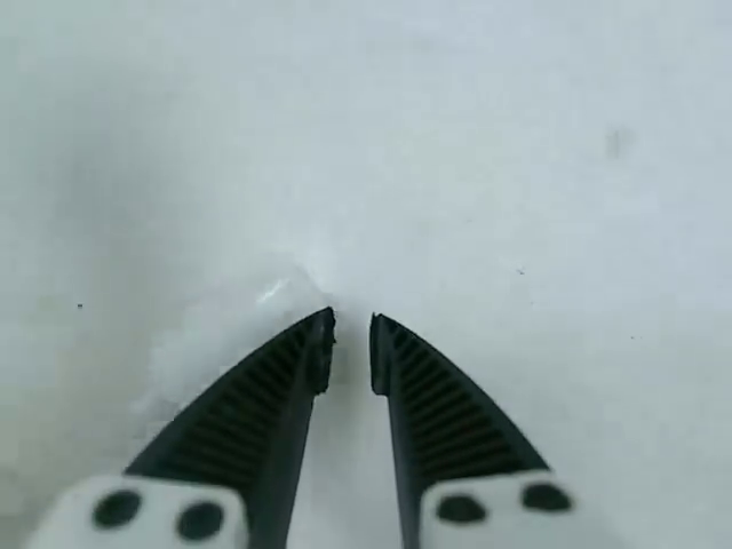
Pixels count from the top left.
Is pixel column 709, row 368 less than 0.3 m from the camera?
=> Yes
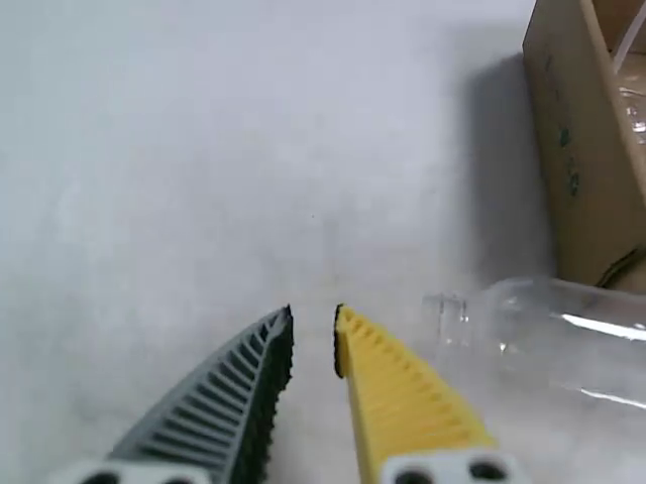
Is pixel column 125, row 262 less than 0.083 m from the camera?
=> No
